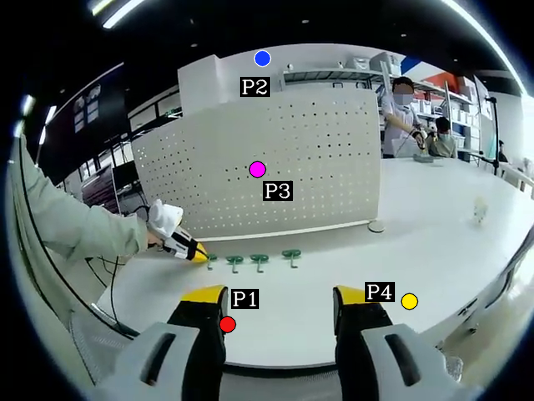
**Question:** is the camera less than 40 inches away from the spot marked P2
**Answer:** no

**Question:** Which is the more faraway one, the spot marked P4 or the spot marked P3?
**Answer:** the spot marked P3

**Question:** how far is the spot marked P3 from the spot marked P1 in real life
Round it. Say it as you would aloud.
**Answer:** fourteen inches

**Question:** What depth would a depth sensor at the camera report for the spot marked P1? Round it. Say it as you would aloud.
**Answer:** ten inches

